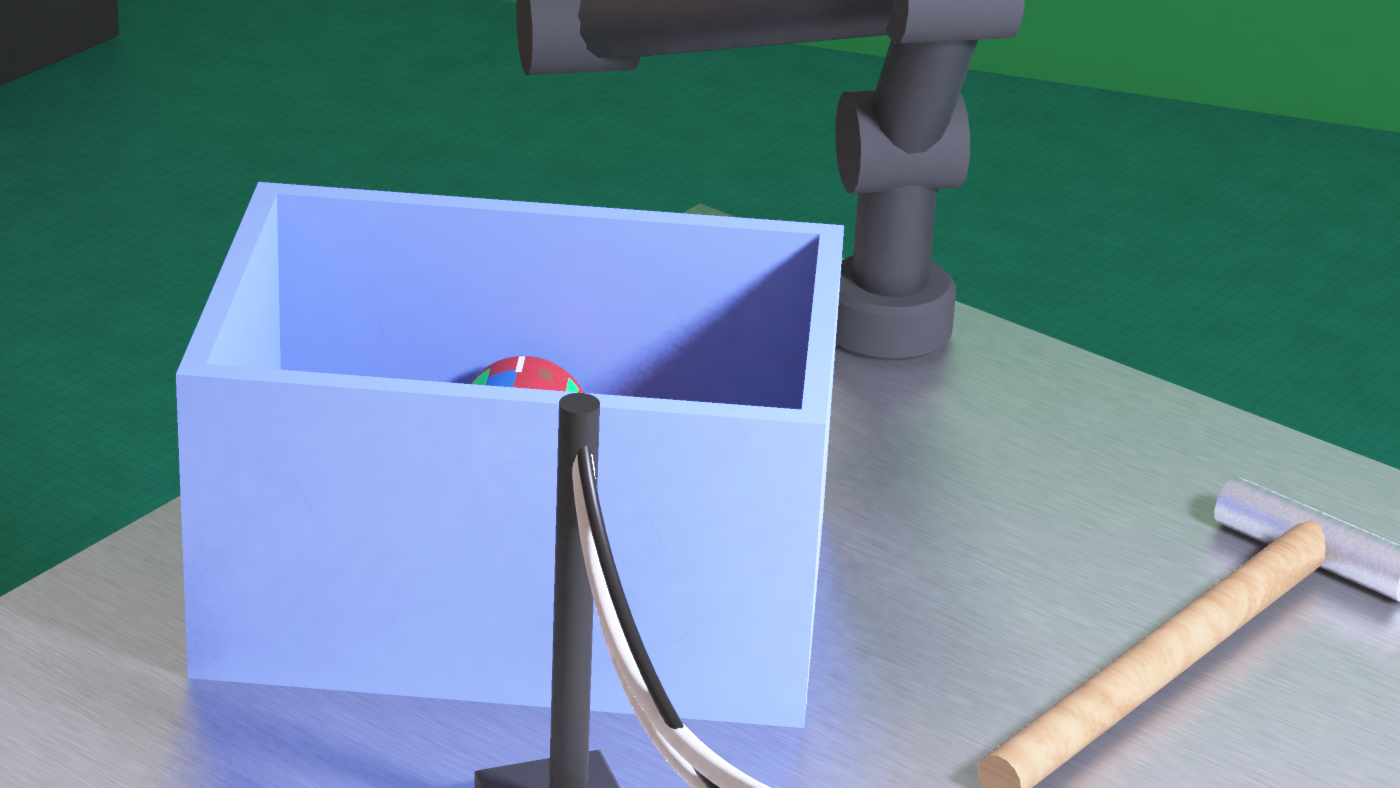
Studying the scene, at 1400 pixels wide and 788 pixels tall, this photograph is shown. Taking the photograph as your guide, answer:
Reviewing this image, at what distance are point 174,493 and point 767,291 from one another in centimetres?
184.1

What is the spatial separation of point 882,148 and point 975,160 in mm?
2357

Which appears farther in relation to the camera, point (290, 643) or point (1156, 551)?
point (1156, 551)

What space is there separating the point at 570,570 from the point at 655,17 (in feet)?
1.69

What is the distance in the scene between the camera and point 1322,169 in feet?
13.94

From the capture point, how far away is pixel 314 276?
1.75 m

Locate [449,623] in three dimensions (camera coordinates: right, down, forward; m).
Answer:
(-0.120, 0.110, 1.623)

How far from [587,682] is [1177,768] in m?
0.31

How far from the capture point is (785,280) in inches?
68.12

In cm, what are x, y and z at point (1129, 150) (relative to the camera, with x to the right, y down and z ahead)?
(54.0, -30.6, 427.3)

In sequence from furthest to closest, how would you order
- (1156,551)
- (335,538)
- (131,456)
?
(131,456)
(1156,551)
(335,538)

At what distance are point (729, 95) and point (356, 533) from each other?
2804 mm

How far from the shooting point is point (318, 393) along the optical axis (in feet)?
5.13

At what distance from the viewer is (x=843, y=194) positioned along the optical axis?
4132 mm

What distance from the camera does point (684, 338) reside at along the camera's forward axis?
175.2 cm

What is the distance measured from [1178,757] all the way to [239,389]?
0.48 m

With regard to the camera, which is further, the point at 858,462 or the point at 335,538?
the point at 858,462

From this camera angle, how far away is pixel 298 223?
173.6cm

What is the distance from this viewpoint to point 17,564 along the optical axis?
3351 millimetres

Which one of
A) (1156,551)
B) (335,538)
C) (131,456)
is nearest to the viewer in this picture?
(335,538)

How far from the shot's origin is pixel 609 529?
5.216ft

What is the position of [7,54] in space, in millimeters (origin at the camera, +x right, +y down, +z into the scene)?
(-871, -427, 4279)

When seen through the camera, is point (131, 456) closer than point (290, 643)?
No
